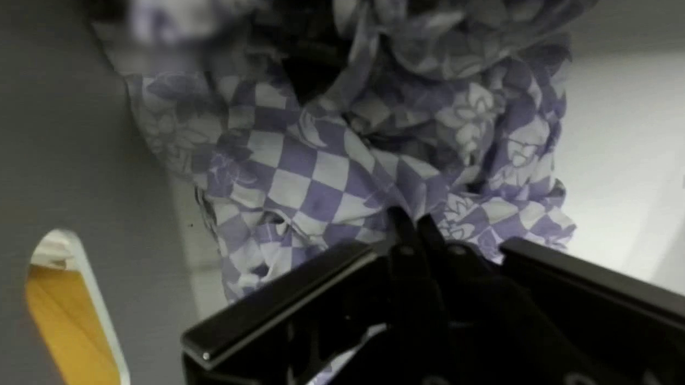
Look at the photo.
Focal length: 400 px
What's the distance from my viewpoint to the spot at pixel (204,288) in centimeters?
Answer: approximately 27.8 cm
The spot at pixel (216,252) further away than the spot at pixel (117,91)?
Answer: yes
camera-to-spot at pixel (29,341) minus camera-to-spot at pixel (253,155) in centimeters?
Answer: approximately -4.5 cm
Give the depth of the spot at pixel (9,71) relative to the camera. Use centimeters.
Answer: approximately 11.5 cm
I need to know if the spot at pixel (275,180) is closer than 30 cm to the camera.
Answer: yes
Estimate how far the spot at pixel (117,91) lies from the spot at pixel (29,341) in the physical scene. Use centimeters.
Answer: approximately 10.7 cm
